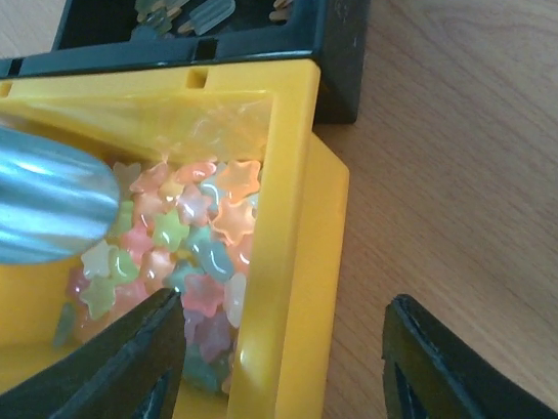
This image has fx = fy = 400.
pre-approach TCP alignment for the yellow bin near (228, 111): Left by 0.018 m, up by 0.036 m
the yellow bin near (228, 111) camera depth: 0.121 m
the silver scoop near (35, 199) distance from fingertips: 0.116 m
